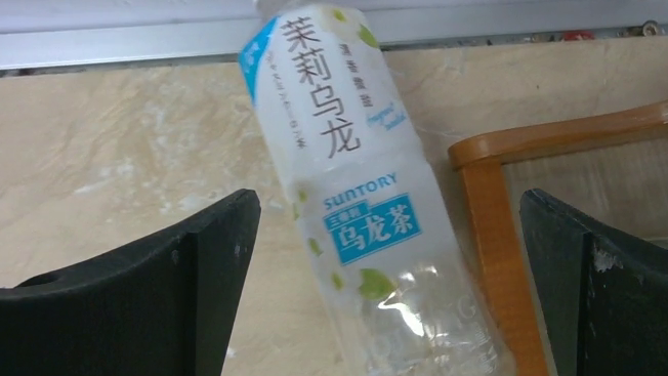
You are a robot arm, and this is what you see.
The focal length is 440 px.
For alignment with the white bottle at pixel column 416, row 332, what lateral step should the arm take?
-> Right 1.0 cm
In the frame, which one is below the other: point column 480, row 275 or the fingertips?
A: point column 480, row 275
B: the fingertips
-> A
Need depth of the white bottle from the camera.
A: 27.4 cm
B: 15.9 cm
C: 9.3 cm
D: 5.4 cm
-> B
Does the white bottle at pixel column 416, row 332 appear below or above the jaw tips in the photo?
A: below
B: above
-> A
